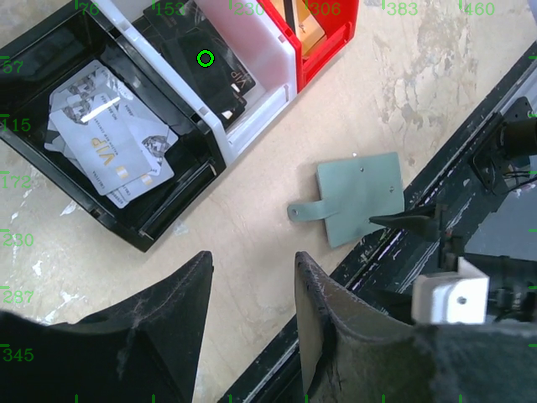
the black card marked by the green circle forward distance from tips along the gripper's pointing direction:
26.6 centimeters
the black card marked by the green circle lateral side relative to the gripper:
left
